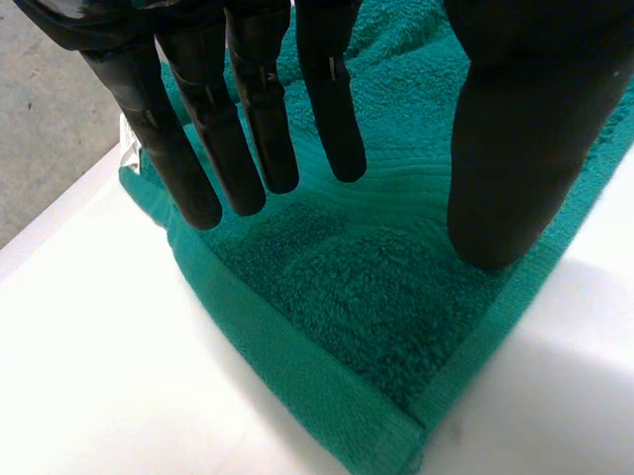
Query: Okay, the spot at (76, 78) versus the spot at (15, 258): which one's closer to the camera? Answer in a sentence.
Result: For the spot at (76, 78) versus the spot at (15, 258), closer to the camera is the spot at (15, 258).
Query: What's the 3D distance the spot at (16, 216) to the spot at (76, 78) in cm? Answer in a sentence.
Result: The spot at (76, 78) lies at a distance from the spot at (16, 216) of about 20 centimetres.
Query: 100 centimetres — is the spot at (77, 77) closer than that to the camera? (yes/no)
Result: Yes.
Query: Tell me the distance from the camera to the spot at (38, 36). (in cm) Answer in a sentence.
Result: In this image, the depth of the spot at (38, 36) is roughly 48 centimetres.
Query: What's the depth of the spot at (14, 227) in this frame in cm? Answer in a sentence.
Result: The spot at (14, 227) has a depth from the camera of 51 centimetres.
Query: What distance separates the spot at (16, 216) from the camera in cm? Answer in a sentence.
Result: Relative to the camera, the spot at (16, 216) sits at a depth of 51 centimetres.
